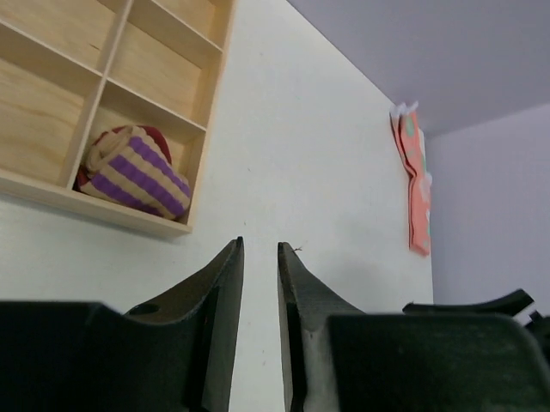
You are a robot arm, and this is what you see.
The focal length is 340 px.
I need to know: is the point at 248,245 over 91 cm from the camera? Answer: no
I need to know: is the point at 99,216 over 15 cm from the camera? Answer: yes
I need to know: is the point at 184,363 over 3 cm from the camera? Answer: yes
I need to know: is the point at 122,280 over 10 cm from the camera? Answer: yes
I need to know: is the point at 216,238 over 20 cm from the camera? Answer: yes
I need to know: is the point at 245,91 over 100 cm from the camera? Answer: no
